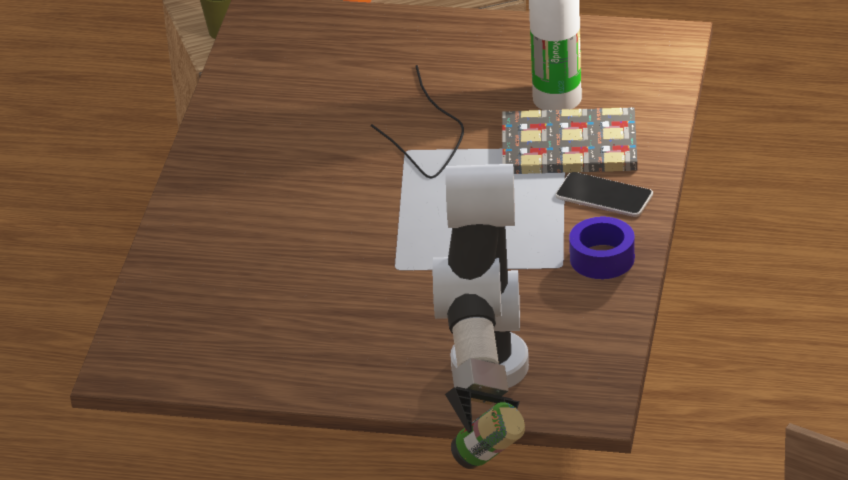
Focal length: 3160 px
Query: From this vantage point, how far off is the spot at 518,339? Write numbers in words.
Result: Five hundred twelve centimetres.
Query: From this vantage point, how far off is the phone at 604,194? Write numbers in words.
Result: Five hundred forty-five centimetres.
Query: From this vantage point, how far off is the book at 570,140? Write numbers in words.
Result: Five hundred fifty-six centimetres.
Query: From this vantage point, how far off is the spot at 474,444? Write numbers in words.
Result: Four hundred eighty centimetres.
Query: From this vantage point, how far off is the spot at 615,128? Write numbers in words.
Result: Five hundred fifty-eight centimetres.
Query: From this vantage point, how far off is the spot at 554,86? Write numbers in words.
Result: Five hundred sixty-three centimetres.
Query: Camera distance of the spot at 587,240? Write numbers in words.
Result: Five hundred thirty-four centimetres.
